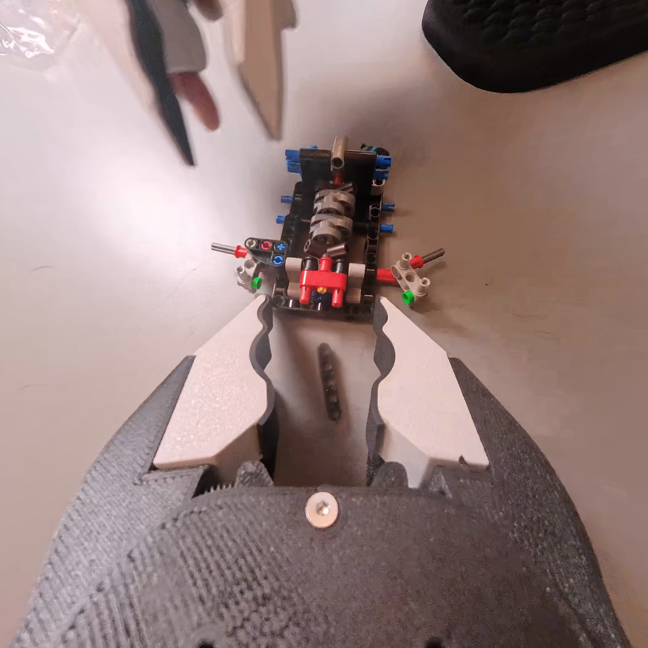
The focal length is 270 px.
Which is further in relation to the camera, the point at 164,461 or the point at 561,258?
the point at 561,258

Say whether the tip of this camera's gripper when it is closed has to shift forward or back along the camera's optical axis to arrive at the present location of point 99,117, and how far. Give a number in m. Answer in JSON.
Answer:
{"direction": "forward", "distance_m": 0.063}

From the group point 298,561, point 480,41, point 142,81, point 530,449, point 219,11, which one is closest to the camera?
point 298,561

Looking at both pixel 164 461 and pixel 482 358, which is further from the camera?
pixel 482 358

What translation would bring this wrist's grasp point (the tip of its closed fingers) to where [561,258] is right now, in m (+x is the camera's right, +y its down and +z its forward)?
(0.139, -0.024, 0.007)

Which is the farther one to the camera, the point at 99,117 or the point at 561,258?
the point at 99,117

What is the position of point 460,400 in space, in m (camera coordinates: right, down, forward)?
(0.039, 0.022, 0.077)

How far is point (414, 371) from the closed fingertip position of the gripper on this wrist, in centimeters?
7.8

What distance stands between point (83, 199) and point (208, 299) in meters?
0.13

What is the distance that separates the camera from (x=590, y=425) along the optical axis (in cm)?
13.2

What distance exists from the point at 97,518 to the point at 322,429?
0.320 ft

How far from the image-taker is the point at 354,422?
0.14 m

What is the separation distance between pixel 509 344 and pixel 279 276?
0.424ft

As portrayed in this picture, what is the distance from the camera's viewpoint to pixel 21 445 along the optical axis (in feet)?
0.47

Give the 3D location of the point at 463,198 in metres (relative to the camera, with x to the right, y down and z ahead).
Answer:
(0.090, -0.081, 0.175)

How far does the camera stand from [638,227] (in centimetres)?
16.2

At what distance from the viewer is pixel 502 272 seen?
15.9cm

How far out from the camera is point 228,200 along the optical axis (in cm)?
18.5

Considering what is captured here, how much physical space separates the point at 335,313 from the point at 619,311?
154 mm

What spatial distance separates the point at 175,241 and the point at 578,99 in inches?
11.81

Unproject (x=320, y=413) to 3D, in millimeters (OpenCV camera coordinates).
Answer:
(-2, 46, 141)

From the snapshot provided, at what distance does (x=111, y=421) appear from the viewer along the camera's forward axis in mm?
145

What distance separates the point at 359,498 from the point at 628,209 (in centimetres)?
23.6

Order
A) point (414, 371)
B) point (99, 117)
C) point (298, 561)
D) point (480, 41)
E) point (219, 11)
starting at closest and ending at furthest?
point (298, 561) < point (414, 371) < point (219, 11) < point (480, 41) < point (99, 117)

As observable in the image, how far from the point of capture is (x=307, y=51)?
0.741ft

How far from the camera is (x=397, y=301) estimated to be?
6.19 inches

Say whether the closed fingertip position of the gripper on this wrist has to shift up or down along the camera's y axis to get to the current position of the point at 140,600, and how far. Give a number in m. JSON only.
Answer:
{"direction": "down", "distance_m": 0.055}
